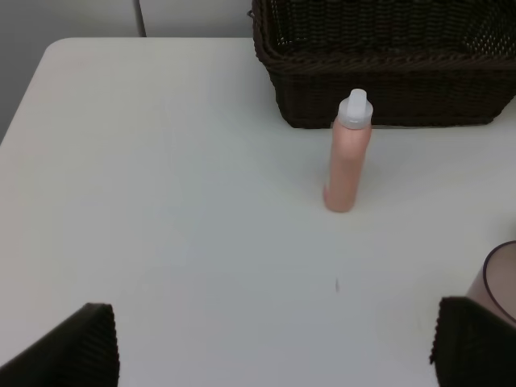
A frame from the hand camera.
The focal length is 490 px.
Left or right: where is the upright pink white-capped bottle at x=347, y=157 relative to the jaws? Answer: It's right for the upright pink white-capped bottle at x=347, y=157.
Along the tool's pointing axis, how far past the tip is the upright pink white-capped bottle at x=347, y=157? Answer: About 28.8 cm along the axis.
